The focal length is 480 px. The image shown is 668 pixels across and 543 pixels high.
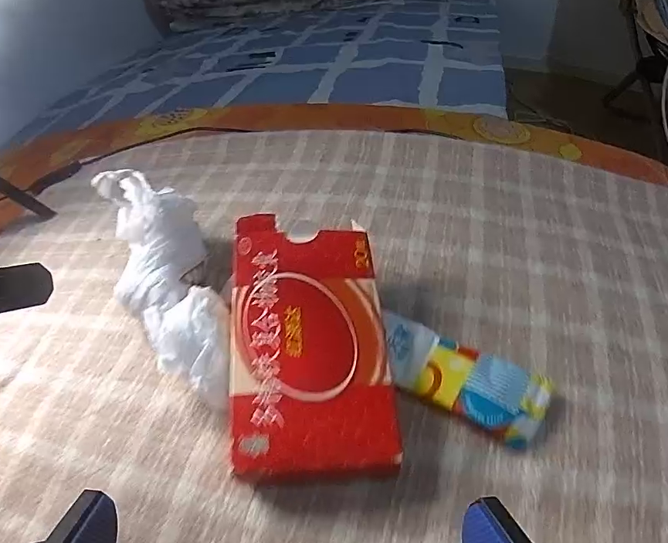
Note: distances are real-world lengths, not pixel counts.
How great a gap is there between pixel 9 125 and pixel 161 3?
624mm

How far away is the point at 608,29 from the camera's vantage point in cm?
132.0

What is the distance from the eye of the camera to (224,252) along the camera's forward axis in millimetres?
336

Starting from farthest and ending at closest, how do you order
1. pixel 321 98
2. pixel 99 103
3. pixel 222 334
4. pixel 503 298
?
1. pixel 99 103
2. pixel 321 98
3. pixel 503 298
4. pixel 222 334

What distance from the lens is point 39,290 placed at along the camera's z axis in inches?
6.86

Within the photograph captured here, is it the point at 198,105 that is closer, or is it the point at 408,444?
the point at 408,444

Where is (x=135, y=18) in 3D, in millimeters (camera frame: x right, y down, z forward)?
(-555, -791, 1191)

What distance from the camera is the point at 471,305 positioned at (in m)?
0.279

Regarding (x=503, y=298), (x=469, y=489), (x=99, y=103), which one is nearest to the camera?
(x=469, y=489)

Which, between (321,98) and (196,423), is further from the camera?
(321,98)

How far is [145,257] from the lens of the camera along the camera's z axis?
267 millimetres

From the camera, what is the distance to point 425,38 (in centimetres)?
82.4

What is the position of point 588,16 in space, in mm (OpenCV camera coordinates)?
(895, -937, 1323)

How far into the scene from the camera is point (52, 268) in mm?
357

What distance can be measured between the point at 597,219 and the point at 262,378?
28.9 cm

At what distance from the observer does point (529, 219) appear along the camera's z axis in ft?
1.106

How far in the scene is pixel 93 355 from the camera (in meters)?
0.276

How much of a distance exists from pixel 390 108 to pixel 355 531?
45.5cm

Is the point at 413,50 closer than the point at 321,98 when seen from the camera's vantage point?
No

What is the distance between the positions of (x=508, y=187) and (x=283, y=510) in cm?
30.1

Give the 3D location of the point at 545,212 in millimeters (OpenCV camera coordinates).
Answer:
(164, -52, 344)

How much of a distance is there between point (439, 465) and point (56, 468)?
207 millimetres

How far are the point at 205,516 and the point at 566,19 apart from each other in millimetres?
1795
